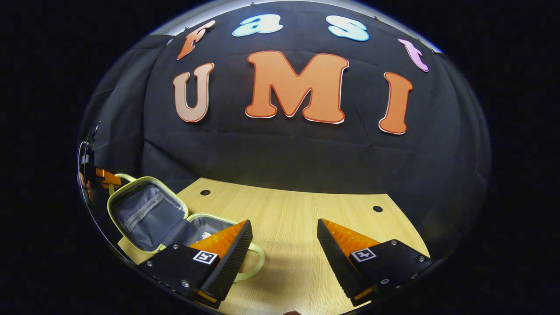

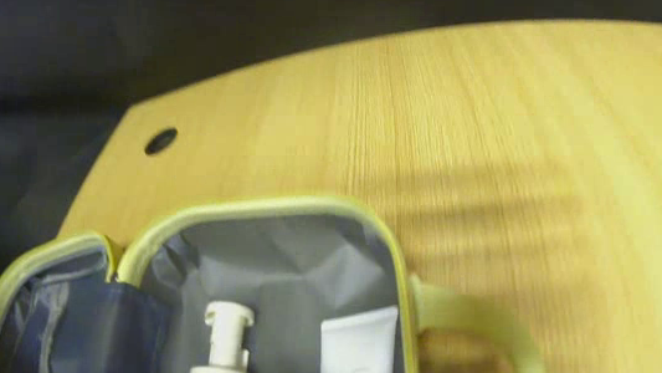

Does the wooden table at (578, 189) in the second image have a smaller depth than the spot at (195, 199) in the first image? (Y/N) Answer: Y
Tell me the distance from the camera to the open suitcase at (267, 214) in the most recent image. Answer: about 10.6 inches
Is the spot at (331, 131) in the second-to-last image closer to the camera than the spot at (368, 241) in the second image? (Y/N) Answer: N
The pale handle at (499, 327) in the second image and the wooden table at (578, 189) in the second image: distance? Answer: about 5.6 inches
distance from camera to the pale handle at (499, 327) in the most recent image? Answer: about 8.9 inches
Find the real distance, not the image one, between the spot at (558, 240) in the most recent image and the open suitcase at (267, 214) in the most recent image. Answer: about 8.2 inches
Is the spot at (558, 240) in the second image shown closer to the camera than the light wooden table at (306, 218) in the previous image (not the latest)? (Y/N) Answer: Y
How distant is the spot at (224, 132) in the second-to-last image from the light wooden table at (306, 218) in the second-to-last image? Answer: about 19.7 inches
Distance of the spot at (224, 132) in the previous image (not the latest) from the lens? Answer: about 20.9 inches
